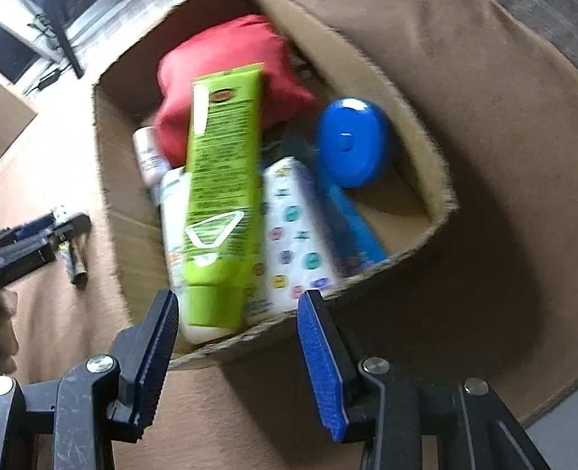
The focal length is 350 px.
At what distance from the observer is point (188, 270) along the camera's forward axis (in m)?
0.168

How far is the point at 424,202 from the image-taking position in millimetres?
184

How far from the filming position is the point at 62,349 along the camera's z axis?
0.877 ft

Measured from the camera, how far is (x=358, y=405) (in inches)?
2.91

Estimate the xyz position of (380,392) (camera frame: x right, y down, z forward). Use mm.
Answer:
(22, 37, 73)

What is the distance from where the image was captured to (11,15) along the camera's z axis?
0.346 metres

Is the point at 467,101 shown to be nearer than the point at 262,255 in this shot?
No

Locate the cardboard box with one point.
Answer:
(121, 225)

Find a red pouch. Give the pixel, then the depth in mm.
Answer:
[230,42], 223 mm

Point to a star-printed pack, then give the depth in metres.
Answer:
[297, 236], 0.169 metres

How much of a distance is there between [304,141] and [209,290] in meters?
0.112

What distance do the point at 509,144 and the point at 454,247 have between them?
0.256ft

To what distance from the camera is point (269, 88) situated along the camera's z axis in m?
0.195

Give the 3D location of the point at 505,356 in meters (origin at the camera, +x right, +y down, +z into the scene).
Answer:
(0.122, 0.068, 0.155)

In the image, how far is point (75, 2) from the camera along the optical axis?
432mm

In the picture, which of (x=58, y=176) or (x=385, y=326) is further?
(x=58, y=176)

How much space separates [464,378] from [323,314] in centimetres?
11.9

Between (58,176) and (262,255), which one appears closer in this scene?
(262,255)

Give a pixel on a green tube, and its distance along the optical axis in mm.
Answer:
[222, 180], 181 mm

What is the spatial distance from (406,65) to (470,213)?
0.388 ft

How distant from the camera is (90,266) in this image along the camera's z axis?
0.281m

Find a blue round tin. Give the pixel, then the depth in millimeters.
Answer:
[351, 141], 183 millimeters
